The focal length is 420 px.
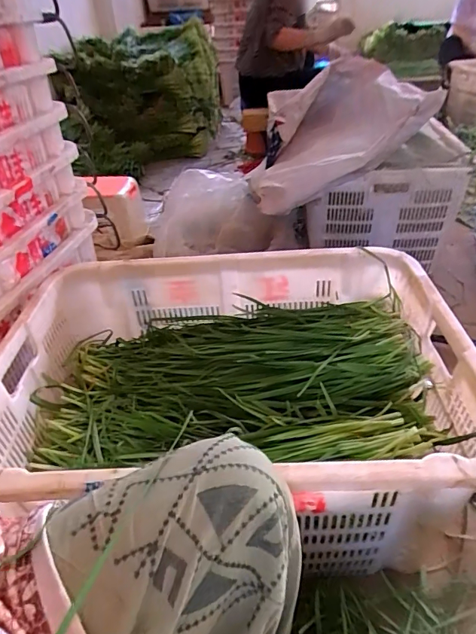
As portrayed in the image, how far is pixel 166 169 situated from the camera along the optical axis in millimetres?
2304

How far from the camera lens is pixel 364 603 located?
0.65 meters

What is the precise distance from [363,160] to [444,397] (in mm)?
700

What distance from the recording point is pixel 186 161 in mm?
2680

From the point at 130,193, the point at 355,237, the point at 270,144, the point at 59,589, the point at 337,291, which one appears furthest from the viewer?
the point at 130,193

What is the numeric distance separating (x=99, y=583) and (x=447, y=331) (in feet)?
1.82

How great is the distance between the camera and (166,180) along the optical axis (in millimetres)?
2226

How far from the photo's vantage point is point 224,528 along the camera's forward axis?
1.024 feet

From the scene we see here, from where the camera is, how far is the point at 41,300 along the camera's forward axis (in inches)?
28.92

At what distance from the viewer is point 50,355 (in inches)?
29.86

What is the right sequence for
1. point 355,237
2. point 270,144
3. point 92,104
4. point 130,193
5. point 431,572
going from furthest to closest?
point 92,104 > point 130,193 > point 270,144 > point 355,237 > point 431,572

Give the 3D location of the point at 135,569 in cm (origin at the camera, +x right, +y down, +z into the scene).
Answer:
(-7.3, 17.9, 30.0)

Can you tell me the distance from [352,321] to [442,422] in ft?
0.76

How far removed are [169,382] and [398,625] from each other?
508 mm

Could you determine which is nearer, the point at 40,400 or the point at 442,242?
the point at 40,400

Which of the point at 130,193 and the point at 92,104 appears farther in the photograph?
the point at 92,104

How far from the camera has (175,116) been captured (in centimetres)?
262.8

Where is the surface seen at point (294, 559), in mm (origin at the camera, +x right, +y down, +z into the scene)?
(49, 211, 370)

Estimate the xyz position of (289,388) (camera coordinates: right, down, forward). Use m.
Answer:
(0.083, 0.115, 0.685)

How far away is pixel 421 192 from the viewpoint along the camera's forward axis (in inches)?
48.15

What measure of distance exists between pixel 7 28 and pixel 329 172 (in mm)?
743

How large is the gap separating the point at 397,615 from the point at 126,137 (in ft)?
8.44

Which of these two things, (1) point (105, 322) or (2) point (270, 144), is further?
(2) point (270, 144)
